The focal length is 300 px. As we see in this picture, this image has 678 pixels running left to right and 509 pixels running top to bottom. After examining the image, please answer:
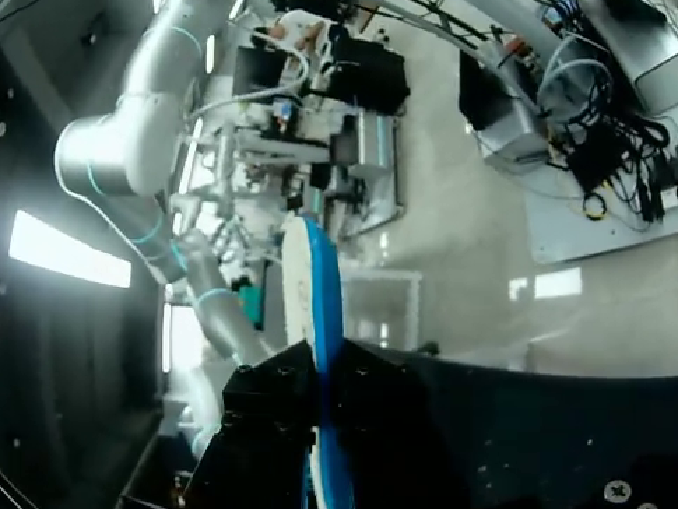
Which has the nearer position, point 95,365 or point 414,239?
point 414,239

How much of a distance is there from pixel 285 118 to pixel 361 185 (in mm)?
798

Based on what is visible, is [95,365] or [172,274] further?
[95,365]

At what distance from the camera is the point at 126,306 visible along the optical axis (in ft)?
12.65

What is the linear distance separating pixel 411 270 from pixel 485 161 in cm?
95.2

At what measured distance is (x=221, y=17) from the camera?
383 millimetres

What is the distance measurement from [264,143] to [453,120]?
1.27 metres

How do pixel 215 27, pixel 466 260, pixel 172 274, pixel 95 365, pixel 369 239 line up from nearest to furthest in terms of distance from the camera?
1. pixel 215 27
2. pixel 172 274
3. pixel 466 260
4. pixel 369 239
5. pixel 95 365

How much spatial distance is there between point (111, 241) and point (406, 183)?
3799 millimetres

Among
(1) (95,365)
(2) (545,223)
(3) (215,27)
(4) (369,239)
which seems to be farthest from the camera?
(1) (95,365)

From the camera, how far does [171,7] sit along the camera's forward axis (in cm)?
30.8

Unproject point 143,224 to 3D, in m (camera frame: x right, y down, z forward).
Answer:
(-0.358, -0.050, 0.456)

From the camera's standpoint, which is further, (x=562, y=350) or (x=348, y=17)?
(x=348, y=17)

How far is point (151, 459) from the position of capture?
3187mm

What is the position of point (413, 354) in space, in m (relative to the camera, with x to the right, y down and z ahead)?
(0.117, 0.158, 0.439)

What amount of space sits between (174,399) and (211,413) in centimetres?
534.6

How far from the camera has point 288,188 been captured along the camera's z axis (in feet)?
12.91

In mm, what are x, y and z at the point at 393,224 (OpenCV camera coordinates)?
(363, -197, 1937)

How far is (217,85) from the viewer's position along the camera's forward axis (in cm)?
468.9

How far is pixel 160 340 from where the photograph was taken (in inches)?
173.47

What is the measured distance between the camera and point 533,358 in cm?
84.5

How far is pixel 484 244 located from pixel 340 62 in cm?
139.1

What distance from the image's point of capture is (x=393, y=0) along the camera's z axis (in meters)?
1.92
